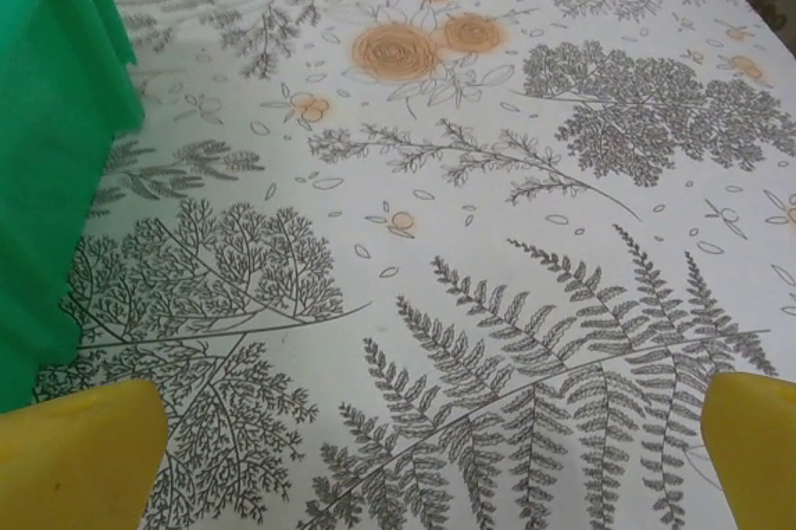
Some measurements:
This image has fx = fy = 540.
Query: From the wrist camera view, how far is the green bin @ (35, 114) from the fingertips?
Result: Roughly 5.3 in.
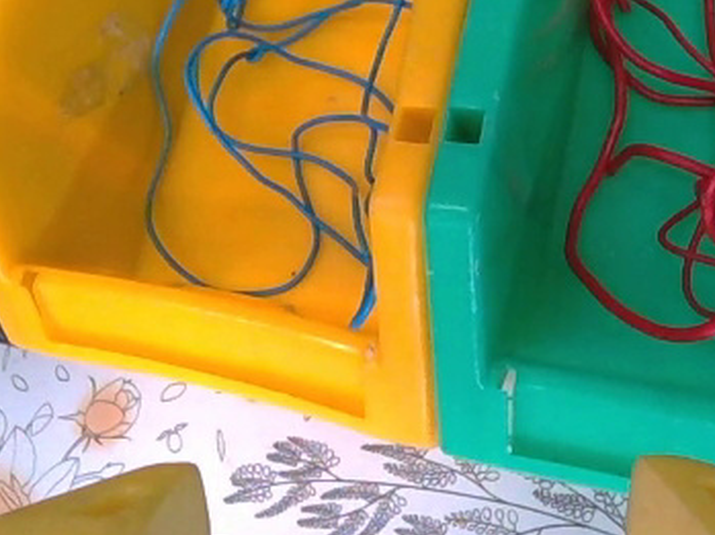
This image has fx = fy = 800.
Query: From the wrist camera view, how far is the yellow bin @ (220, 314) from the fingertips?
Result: Roughly 3.9 in.
